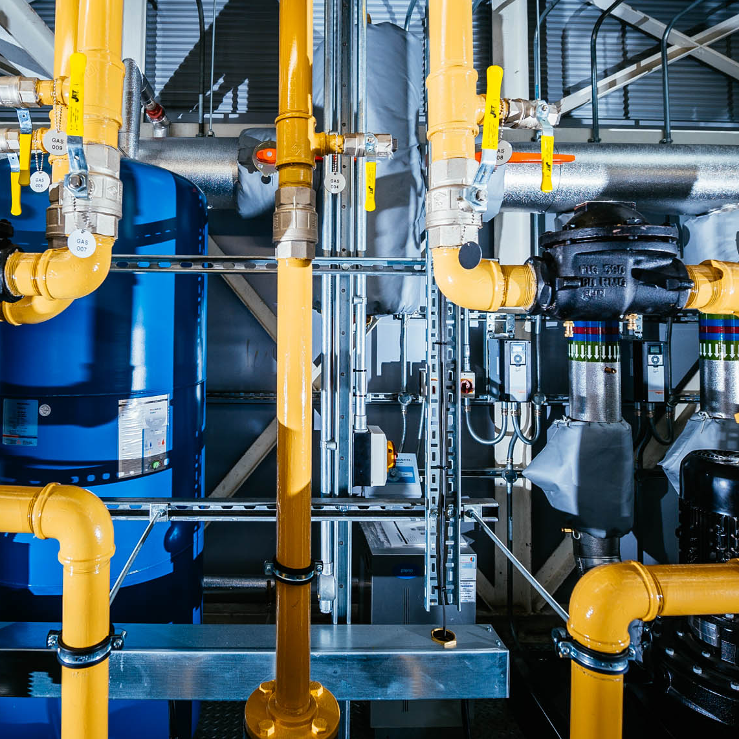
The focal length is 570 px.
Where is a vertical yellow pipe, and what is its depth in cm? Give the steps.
Position in the image: (294, 477)
Edge pixels: (294, 259), (294, 714)
Size in the image = 714 − 259 = 455 px
Physical size ≈ 71.0 cm
Depth = focal length × physical size / size in the image = 570 × 71.0 / 455 = 88.9 cm
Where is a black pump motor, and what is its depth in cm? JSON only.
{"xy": [732, 645], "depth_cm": 125.2}
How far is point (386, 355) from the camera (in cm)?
177.8
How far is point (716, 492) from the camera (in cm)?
127.2
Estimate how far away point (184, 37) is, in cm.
187.3
